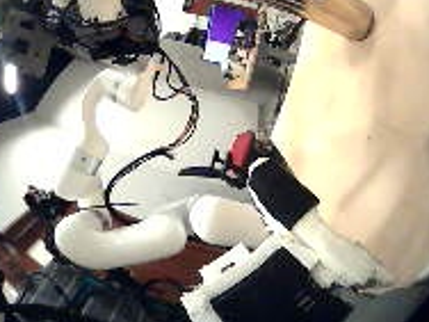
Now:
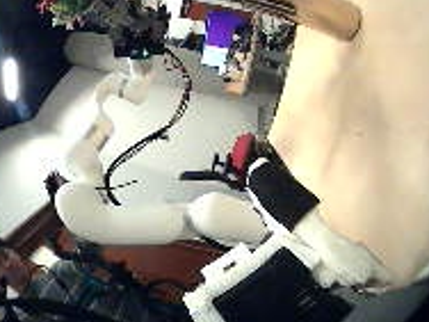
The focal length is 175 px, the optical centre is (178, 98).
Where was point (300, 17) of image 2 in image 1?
[308, 15]
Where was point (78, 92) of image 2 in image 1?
[77, 86]
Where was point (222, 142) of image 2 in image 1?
[222, 139]
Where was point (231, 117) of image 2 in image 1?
[232, 114]
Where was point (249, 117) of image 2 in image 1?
[250, 115]
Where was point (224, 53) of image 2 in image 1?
[227, 49]
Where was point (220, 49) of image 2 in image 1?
[222, 44]
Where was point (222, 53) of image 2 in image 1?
[224, 49]
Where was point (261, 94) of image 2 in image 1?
[262, 92]
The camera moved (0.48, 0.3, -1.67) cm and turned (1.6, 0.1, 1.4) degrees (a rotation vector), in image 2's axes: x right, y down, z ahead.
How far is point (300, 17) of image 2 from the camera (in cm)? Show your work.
Same point in image 1: (308, 15)
Lens distortion: too large to triangulate
Depth ≈ 35.1 cm
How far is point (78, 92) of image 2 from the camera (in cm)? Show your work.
Same point in image 1: (77, 86)
Lens distortion: too large to triangulate
Depth ≈ 295.5 cm
